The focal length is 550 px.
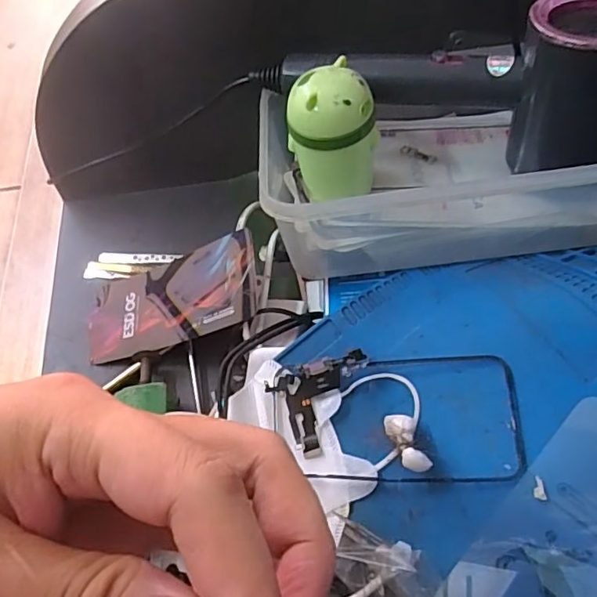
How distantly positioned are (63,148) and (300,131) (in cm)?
25.4

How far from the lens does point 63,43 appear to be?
1.378 ft

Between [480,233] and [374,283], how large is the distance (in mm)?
78

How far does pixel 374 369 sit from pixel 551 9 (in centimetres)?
24.5

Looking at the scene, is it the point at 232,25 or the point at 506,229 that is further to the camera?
the point at 232,25

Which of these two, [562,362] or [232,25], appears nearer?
[562,362]

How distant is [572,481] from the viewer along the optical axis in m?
0.302

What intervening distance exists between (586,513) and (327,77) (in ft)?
0.941

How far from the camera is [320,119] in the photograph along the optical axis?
33.1 centimetres

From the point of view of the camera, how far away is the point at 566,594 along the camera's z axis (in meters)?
0.295

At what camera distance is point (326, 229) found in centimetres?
38.5

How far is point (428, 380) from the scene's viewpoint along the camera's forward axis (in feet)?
1.150

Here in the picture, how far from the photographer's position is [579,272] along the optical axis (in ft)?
1.153

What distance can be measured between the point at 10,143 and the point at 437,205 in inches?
73.77

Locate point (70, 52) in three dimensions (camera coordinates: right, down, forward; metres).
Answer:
(-0.177, -0.190, 0.425)

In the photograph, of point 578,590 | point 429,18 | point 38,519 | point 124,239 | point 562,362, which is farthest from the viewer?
point 124,239

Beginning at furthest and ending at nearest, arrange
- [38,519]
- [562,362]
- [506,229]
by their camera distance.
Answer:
[506,229] → [562,362] → [38,519]

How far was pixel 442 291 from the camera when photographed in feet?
1.220

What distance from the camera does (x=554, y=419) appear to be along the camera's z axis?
1.033ft

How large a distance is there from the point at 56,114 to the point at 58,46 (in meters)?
0.058

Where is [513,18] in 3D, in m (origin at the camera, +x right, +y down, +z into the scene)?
(0.158, -0.206, 0.403)

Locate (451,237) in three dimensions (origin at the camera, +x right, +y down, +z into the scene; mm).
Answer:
(103, -41, 371)

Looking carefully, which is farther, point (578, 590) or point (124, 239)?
point (124, 239)
